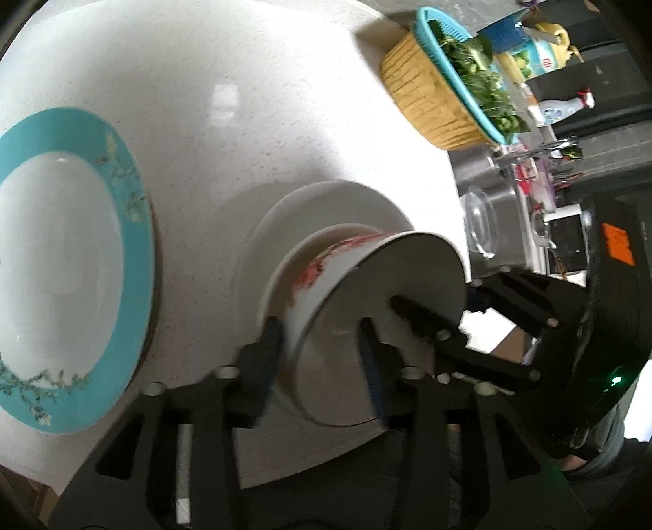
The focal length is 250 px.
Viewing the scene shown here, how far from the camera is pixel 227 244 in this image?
0.629ft

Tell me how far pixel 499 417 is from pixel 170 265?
0.207 metres

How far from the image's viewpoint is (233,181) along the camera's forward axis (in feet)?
0.650

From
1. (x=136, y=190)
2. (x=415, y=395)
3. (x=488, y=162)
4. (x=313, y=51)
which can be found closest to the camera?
(x=415, y=395)

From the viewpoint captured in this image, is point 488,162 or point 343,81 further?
point 488,162

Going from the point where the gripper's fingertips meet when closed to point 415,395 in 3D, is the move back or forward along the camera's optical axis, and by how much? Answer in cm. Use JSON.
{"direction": "back", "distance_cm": 6.2}

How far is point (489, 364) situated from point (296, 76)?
12.89 inches

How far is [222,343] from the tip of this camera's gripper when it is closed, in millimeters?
94

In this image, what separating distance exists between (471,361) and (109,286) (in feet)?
0.670

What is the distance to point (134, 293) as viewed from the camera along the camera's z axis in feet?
0.417

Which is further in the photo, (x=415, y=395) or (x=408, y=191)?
(x=408, y=191)

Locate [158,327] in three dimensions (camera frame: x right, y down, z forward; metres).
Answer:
(-0.119, 0.046, 0.157)

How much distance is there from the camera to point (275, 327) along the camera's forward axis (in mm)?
110

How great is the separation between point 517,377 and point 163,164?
0.848ft

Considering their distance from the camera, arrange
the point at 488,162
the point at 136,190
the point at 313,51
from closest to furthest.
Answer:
the point at 136,190, the point at 313,51, the point at 488,162

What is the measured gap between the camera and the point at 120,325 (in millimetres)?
124

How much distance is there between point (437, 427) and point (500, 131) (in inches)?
17.68

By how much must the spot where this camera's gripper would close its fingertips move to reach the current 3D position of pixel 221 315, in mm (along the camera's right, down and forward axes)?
(-75, 3, 54)

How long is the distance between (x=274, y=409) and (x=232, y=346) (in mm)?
72

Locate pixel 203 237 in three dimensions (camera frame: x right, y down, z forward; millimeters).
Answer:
(-89, -22, 182)

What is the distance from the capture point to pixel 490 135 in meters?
0.285

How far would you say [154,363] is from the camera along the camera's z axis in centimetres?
15.2

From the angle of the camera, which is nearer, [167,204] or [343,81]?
[167,204]

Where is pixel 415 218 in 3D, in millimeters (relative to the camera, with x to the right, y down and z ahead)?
(127, -63, 312)

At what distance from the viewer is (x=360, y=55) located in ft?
1.066

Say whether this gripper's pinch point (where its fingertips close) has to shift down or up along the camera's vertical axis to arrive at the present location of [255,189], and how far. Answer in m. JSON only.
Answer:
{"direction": "up", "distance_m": 0.101}

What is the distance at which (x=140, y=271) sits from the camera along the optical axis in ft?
0.422
